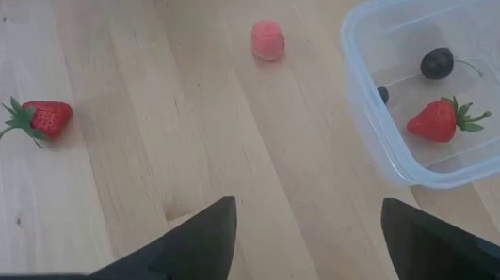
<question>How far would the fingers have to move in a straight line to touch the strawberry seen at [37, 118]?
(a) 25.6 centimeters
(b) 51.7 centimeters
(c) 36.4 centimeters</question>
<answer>a</answer>
